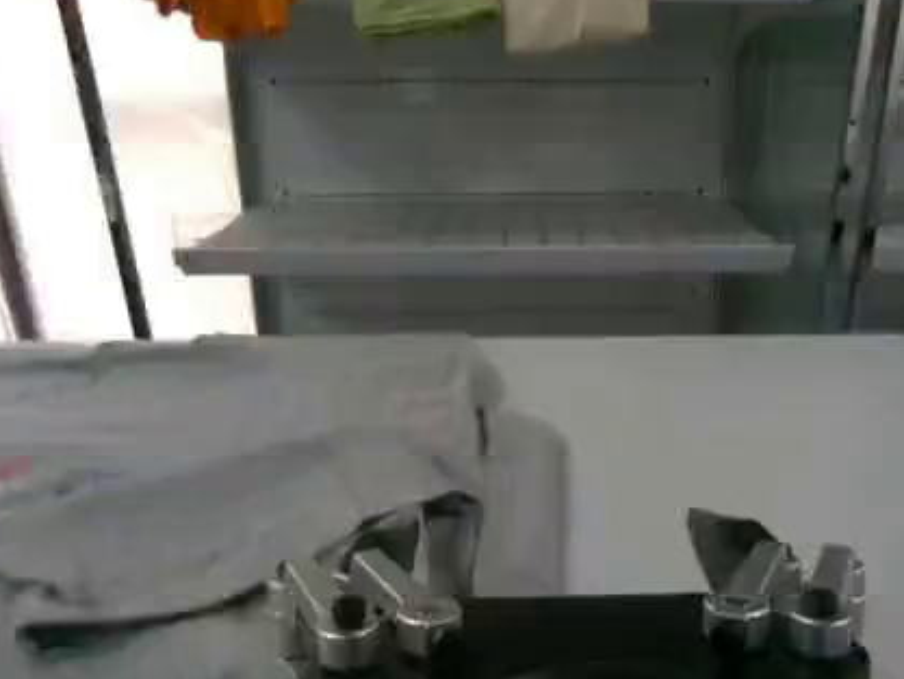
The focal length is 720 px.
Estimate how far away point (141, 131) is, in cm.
152.9
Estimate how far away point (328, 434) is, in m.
0.370
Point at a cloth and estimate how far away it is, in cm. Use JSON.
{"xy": [566, 7], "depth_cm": 92.0}
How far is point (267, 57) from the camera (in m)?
1.276
